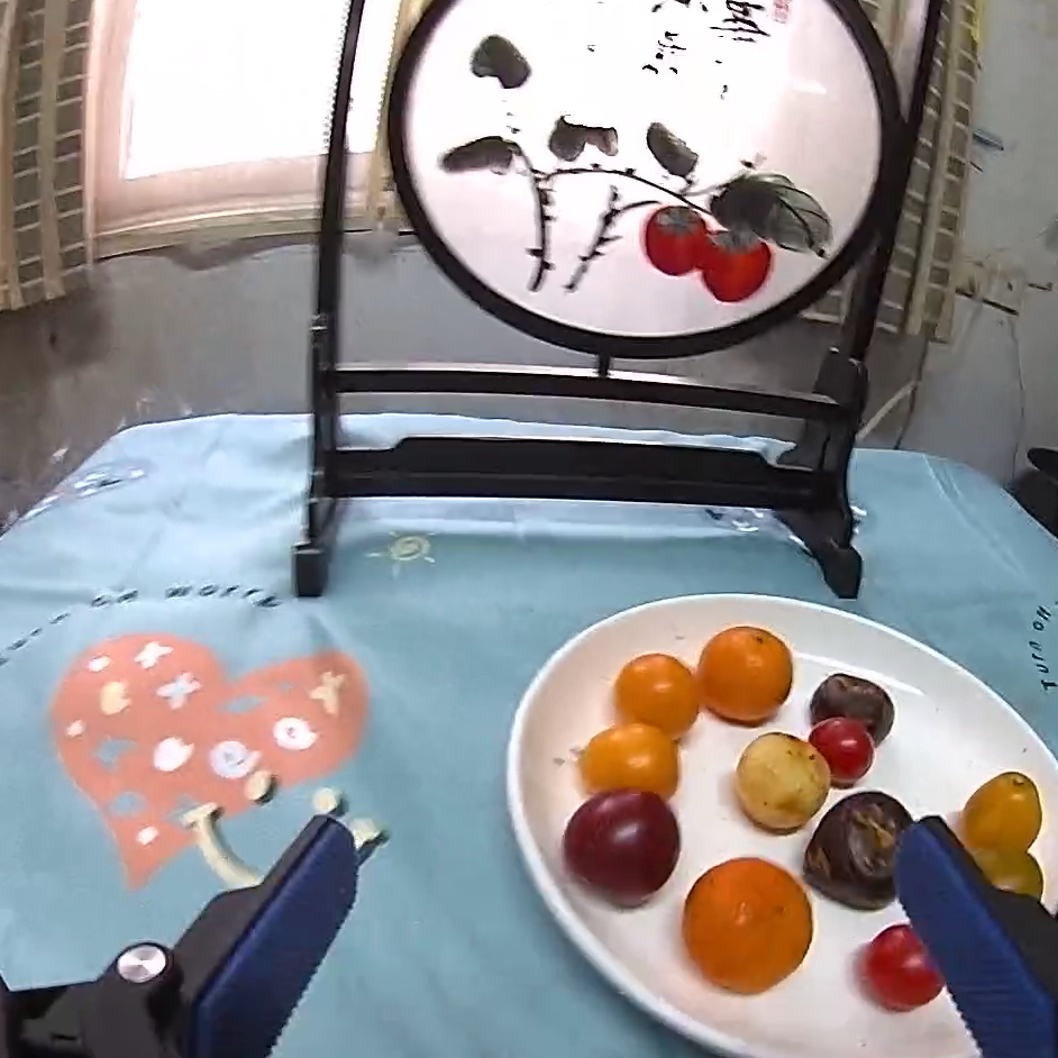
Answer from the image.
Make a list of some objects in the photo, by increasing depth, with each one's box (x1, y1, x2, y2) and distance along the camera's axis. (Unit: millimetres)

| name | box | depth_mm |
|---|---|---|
| red cherry tomato | [857, 924, 945, 1012] | 198 |
| red cherry tomato | [563, 790, 681, 906] | 215 |
| red cherry tomato | [808, 717, 875, 787] | 284 |
| red cherry tomato | [642, 206, 712, 275] | 359 |
| red cherry tomato | [701, 230, 773, 303] | 367 |

